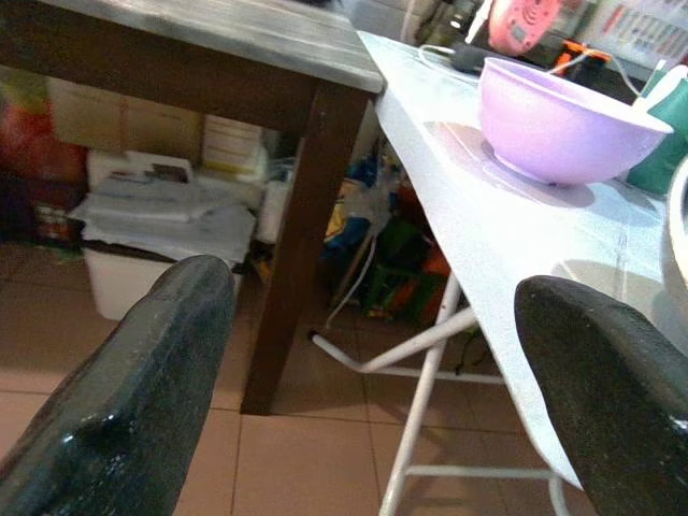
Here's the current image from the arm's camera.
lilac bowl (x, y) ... (x=565, y=119)
